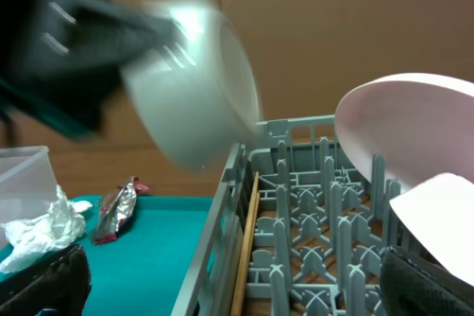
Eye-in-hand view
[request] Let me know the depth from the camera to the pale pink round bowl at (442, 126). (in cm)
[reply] Close to 24 centimeters.
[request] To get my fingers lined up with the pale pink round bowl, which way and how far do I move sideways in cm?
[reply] Just about 16 centimeters to the right.
